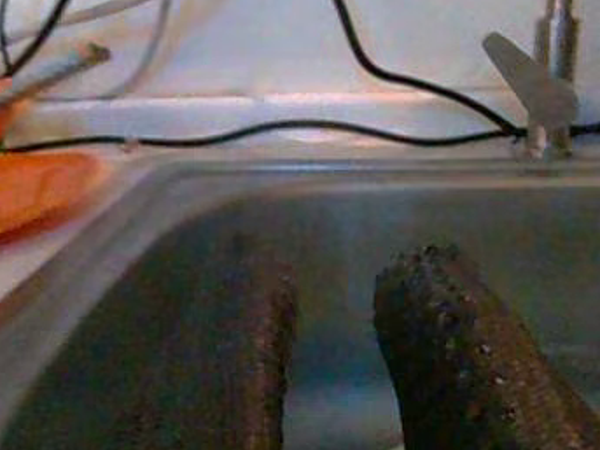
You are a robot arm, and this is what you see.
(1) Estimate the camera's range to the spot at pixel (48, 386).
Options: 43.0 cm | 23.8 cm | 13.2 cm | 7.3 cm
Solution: 23.8 cm
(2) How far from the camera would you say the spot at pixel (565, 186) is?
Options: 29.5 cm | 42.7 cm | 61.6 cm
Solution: 42.7 cm
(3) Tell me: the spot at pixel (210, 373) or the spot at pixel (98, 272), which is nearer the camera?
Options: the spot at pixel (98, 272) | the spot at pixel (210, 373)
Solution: the spot at pixel (210, 373)
